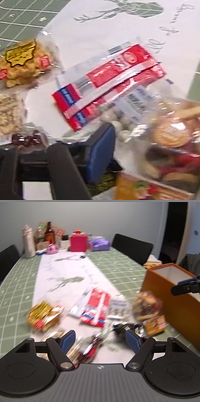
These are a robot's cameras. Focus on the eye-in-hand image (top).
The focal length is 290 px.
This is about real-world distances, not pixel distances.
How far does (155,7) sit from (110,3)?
92mm

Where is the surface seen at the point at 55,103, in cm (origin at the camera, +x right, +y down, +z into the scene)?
(-6.1, 0.5, 39.3)

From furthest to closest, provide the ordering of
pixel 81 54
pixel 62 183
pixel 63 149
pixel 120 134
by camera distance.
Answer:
pixel 81 54, pixel 120 134, pixel 63 149, pixel 62 183

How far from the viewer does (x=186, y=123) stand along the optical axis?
0.245m

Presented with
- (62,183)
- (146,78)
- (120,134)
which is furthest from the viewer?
(146,78)

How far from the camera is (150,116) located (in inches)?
10.49

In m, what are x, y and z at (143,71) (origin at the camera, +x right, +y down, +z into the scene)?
(0.057, -0.036, 0.369)

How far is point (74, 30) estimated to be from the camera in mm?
494

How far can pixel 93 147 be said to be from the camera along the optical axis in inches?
4.26

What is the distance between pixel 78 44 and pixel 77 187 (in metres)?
0.405

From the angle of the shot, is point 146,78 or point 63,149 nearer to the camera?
point 63,149

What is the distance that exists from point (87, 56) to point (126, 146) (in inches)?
6.91

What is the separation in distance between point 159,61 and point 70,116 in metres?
0.143

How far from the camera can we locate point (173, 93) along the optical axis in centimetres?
34.6

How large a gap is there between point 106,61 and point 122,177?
0.609 feet

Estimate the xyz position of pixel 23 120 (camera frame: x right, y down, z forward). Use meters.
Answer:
(-0.102, 0.029, 0.374)

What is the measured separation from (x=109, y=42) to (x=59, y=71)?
0.090 m

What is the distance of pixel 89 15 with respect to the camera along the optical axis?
1.690 feet

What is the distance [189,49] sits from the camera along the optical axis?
387 millimetres

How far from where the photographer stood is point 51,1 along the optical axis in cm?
59.5

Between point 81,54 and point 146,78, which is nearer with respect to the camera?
point 146,78

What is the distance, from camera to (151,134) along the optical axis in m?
0.254
